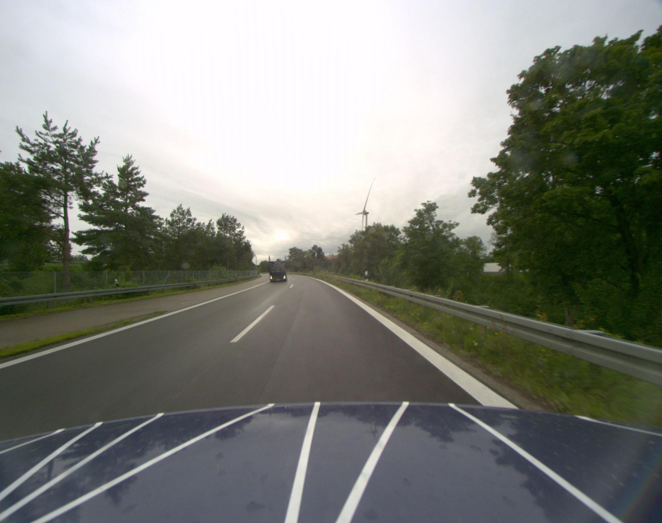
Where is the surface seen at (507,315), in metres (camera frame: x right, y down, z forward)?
(21.04, 6.57, 32.17)

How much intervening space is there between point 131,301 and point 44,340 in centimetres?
928

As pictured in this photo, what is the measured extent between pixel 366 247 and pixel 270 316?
29.6 meters

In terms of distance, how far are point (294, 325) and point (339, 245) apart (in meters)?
72.5

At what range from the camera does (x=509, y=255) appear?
30.7ft

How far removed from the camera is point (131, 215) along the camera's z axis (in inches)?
889

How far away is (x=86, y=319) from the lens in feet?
32.3

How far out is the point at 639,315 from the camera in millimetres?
7274

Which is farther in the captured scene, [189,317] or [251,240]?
[251,240]

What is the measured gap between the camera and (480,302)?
37476mm

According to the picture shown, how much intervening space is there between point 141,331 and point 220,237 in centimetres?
3675

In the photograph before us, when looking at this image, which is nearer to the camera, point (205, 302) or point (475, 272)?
point (205, 302)

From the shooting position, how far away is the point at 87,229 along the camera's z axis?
20477mm

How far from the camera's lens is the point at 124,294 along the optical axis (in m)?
15.5

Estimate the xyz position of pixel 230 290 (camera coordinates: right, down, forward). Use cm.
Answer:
(-916, 265, 2302)

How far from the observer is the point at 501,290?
1674 inches

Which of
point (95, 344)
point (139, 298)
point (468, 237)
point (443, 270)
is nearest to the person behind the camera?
point (95, 344)

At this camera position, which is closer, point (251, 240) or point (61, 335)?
point (61, 335)

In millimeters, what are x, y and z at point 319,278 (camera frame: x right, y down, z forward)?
(-1826, 2706, 39778)

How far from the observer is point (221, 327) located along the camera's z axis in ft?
25.8

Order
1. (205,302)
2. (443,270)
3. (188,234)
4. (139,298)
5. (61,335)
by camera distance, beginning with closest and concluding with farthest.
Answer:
(61,335) < (205,302) < (139,298) < (443,270) < (188,234)

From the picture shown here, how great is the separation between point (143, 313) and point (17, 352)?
540cm

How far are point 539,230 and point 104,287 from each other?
22361mm
